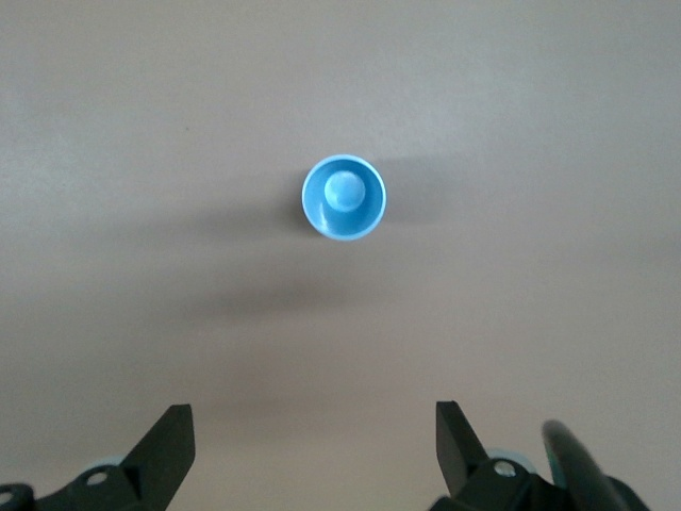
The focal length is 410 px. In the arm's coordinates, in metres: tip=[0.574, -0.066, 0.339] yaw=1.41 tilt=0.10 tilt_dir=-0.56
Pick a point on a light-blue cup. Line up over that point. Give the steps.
Light-blue cup: at (344, 188)
Spot straight below the gripper: (343, 245)
Gap right in the image: about 0.002 m
Gap up in the image: about 0.068 m
Image right, in the arm's axes = (cos(yaw), sin(yaw)) = (cos(1.41), sin(1.41)) = (0.160, 0.987)
Image up, in the arm's axes = (-sin(yaw), cos(yaw)) = (-0.987, 0.160)
Move = gap right * image right + gap up * image up = 0.002 * (0.160, 0.987) + 0.068 * (-0.987, 0.160) = (-0.067, 0.013) m
New position = tip + move = (0.574, -0.066) + (-0.067, 0.013) = (0.507, -0.053) m
Length of the move = sqrt((-0.067)^2 + 0.013^2) = 0.068 m
Lined up already (within 0.02 m)? 0.068 >= 0.02, so no
